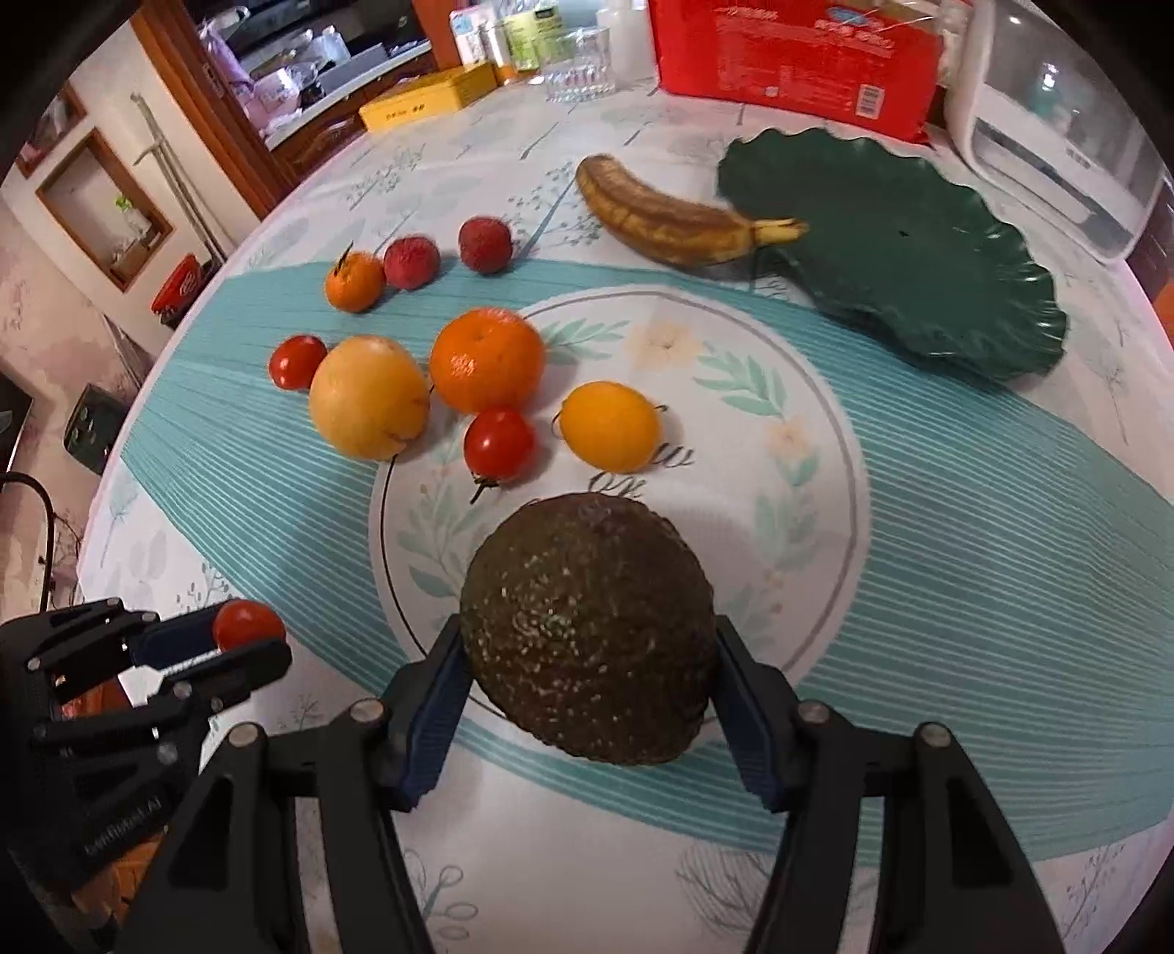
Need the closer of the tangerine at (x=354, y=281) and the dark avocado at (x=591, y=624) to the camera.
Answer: The dark avocado
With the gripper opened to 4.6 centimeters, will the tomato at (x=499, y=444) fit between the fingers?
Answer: Yes
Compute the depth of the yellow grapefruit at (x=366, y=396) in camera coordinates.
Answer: 15.3 centimeters
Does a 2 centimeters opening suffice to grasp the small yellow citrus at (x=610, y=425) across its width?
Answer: No
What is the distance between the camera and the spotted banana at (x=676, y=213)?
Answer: 17.2 centimeters
